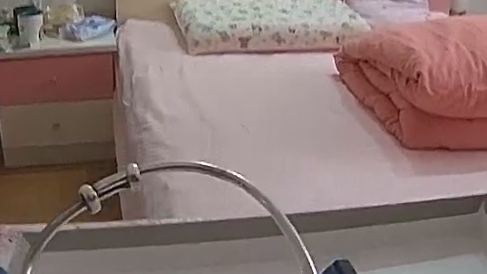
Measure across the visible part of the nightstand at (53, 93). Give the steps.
Real size ~ 46.2 cm
Endpoints: (49, 39), (59, 163)
Apparent size = sqrt((59 - 49)**2 + (163 - 39)**2) = 124 px
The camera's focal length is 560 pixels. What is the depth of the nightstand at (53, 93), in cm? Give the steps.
Depth = focal length * real size / apparent size = 560 * 46.2 / 124 = 208.6 cm
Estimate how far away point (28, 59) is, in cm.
189.5
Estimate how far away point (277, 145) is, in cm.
122.3
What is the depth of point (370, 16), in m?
1.98
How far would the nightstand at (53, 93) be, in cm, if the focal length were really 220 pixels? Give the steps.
Depth = focal length * real size / apparent size = 220 * 46.2 / 124 = 82.0 cm
